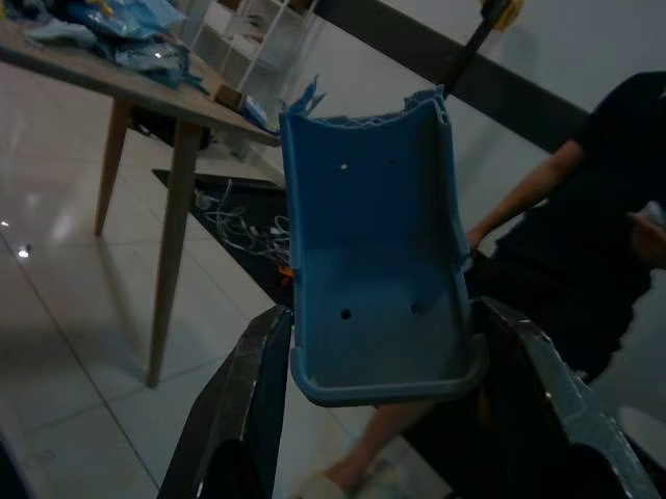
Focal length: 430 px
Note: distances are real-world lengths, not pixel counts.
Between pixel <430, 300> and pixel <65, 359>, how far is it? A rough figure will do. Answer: 50 inches.
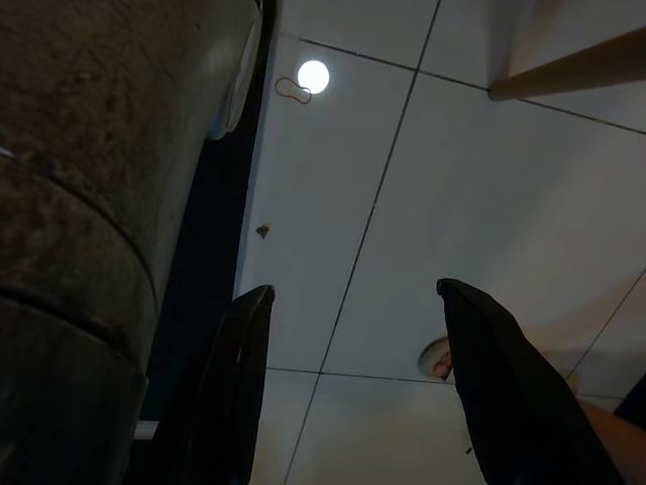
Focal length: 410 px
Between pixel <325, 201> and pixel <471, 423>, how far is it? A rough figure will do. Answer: 21 inches.
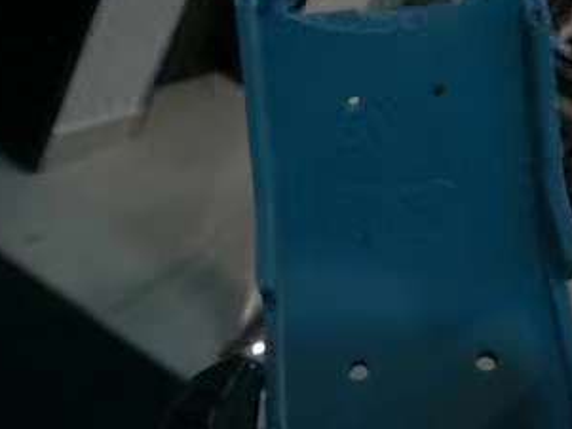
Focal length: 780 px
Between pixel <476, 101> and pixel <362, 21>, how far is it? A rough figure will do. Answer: 1 inch.
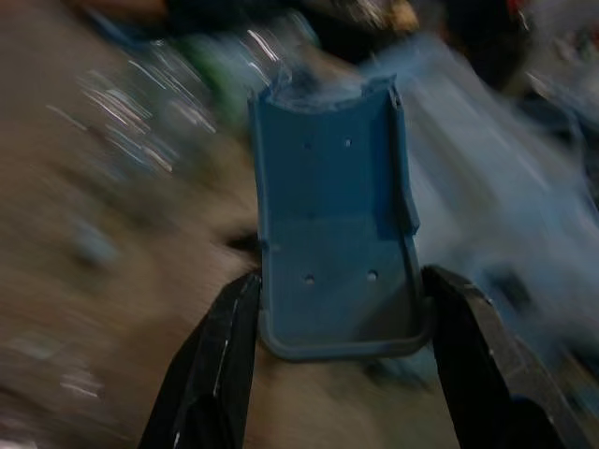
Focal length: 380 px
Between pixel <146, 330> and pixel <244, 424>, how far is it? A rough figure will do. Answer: 4 inches.
